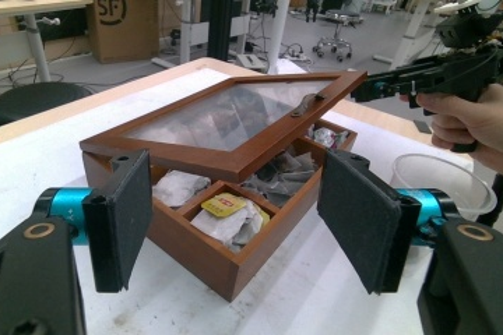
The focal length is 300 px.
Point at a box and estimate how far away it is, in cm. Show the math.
Location: (122, 20)
Edge pixels: (88, 31), (157, 31)
Size in the image = 157 − 88 = 69 px
Actual size ≈ 55.1 cm
Depth = focal length × actual size / size in the image = 300 × 55.1 / 69 = 239.6 cm
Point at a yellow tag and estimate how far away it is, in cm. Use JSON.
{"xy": [225, 204], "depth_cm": 25.4}
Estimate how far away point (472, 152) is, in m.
0.338
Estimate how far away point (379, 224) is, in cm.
7.6
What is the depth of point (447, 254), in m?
0.063
